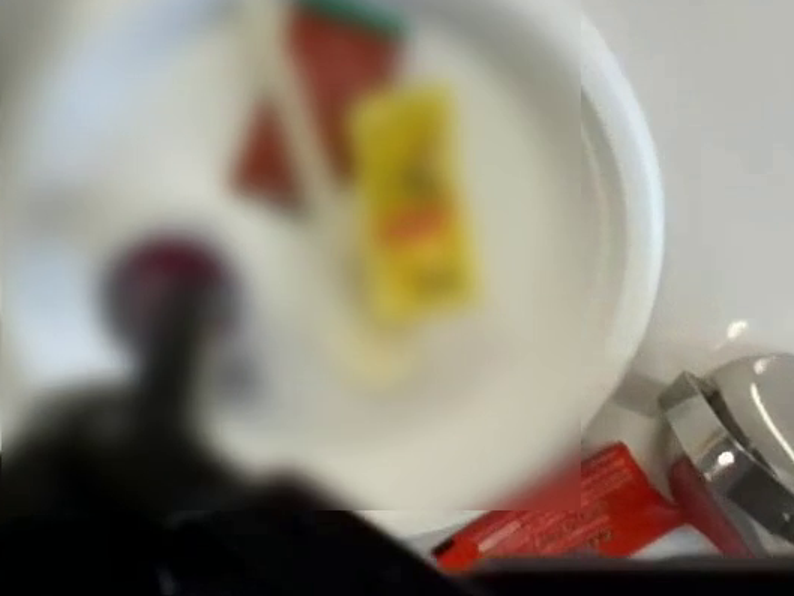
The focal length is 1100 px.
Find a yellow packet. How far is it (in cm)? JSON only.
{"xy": [416, 236], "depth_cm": 37.8}
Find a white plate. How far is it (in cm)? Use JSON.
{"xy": [122, 123], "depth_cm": 36.9}
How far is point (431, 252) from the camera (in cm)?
38.0
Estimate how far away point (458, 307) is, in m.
0.386
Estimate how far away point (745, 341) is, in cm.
39.2
